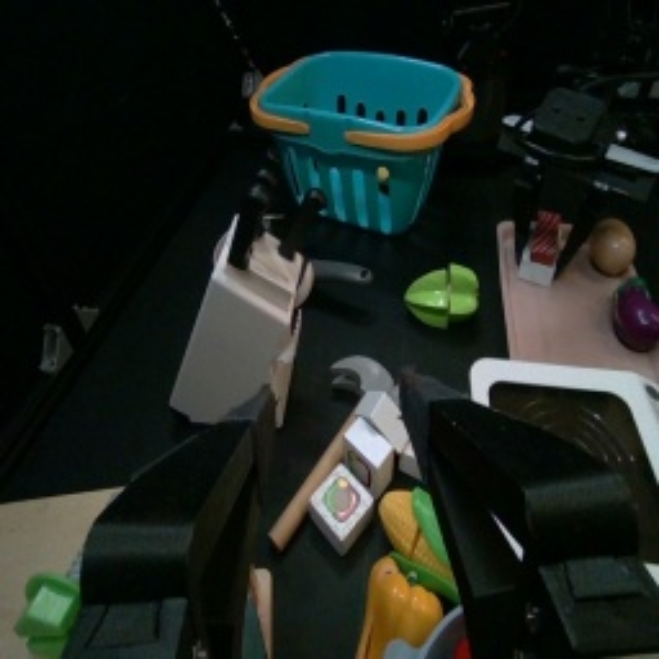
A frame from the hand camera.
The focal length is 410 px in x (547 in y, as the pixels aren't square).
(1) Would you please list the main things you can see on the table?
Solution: There is a basket, a knife block, a hammer-like tool, some small blocks, a toy corn cob, an egg and a toy eggplant, among other things.
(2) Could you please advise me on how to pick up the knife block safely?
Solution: Please grip it firmly by the sides of its body and keep it upright so that nothing slides out of it.
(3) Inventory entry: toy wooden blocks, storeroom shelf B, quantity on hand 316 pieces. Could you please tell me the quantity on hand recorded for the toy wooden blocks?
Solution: The recorded quantity on hand is 316 pieces.
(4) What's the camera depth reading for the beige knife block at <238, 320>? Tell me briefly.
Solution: Roughly 30.5 cm.
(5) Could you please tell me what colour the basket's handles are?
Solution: They are orange.
